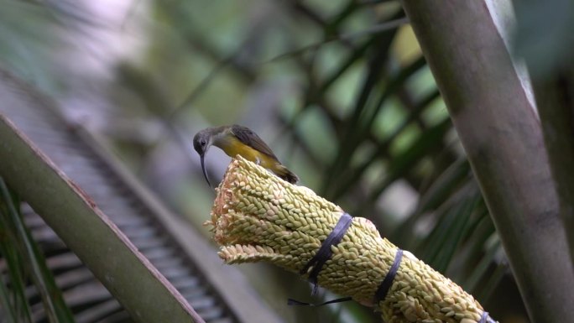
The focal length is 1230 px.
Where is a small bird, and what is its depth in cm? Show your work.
Pixel: (241, 148)
Edges: (197, 132), (298, 178)
Size in pixels = √((298 - 197)² + (178 - 132)²) = 111 px
Real size ≈ 12.0 cm
Distance from the camera = focal length · real size / size in pixels = 1230 · 12.0 / 111 = 133.0 cm
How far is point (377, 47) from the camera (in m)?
1.134
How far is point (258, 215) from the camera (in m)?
0.809
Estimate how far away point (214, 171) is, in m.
1.738
